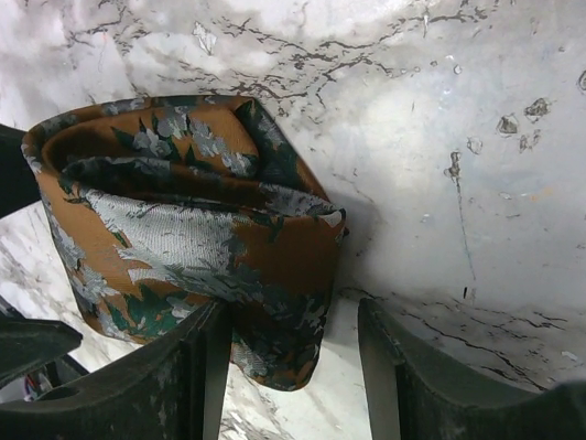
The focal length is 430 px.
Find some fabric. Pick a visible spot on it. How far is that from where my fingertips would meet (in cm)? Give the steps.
Where the fingertips would meet: pixel (292, 309), depth ≈ 14.9 cm
Fabric: pixel (214, 200), depth ≈ 15.1 cm
Forward = object depth − fingertip depth = 15.1 − 14.9 = 0.2 cm
Right of the fingertips ≈ -2.8 cm
Down from the fingertips ≈ -3.8 cm
Distance = √(forward² + right² + down²) = √(0.2² + (-2.8)² + (-3.8)²) = 4.7 cm
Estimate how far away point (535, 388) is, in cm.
12.4
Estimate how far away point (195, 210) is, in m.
0.117
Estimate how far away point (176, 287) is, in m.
0.136
